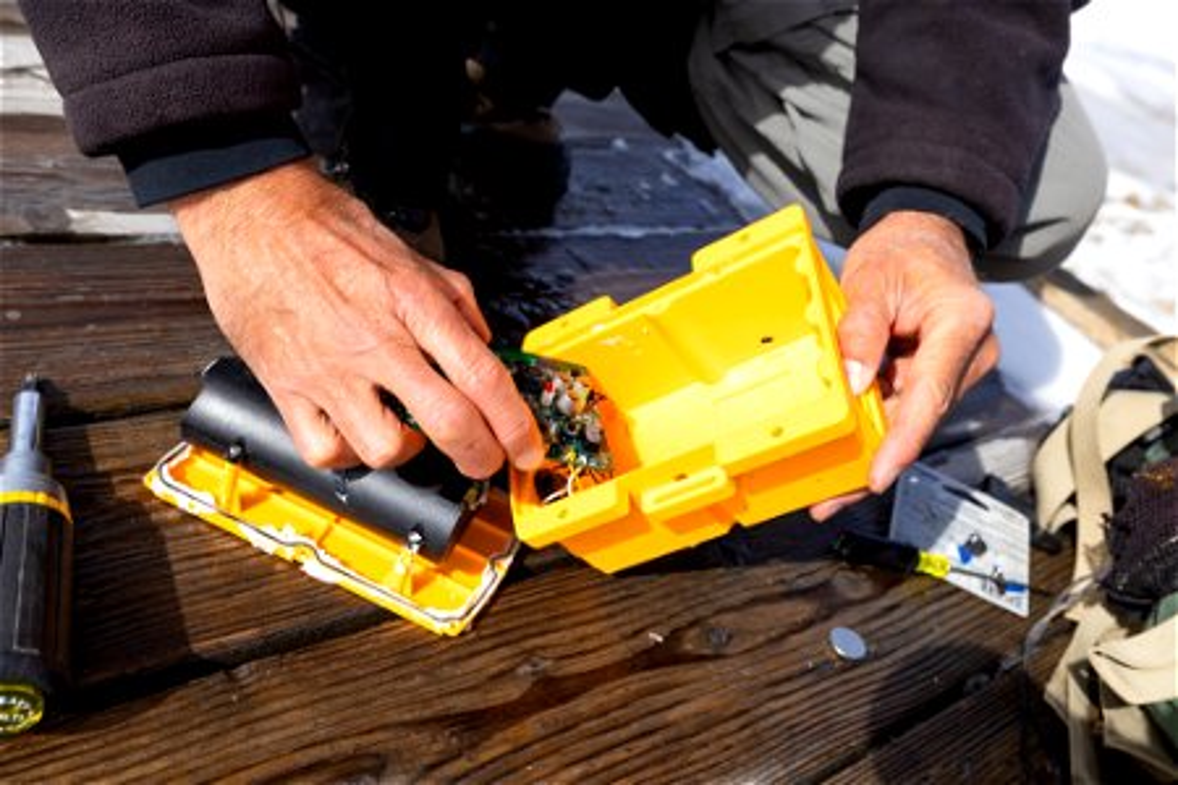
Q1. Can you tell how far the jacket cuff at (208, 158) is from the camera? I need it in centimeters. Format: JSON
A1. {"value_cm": 59.2}

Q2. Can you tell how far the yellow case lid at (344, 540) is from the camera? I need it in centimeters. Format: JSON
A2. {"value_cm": 62.9}

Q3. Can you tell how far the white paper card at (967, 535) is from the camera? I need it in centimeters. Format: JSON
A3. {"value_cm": 80.3}

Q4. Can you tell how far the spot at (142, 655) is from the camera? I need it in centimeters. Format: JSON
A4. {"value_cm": 55.7}

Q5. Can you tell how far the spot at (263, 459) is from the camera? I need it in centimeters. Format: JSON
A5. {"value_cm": 60.8}

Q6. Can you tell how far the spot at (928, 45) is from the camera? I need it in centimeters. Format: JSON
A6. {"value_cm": 80.3}

